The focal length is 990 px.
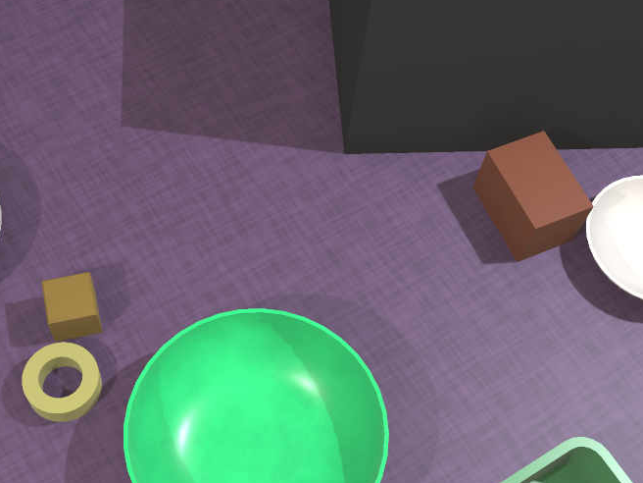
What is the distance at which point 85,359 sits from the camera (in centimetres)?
73.0

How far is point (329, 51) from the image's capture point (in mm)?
910

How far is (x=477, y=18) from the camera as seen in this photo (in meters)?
0.71

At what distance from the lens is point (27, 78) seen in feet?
2.86

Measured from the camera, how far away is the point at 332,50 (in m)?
0.91

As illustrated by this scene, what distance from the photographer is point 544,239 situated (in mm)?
800

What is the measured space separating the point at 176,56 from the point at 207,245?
0.20m

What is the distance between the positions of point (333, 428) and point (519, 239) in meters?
0.22

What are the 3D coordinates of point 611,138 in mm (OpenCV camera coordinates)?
(252, -89, 869)

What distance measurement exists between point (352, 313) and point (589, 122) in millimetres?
263

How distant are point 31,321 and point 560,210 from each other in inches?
16.54

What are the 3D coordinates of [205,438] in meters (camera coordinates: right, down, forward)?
(-0.085, 0.144, 0.724)

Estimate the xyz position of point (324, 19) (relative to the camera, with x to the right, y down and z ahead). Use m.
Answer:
(0.003, -0.207, 0.928)

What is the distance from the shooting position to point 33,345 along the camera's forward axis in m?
0.75

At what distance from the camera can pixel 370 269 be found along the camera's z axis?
0.81 m

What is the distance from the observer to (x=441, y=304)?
796mm

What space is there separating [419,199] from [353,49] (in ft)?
0.46
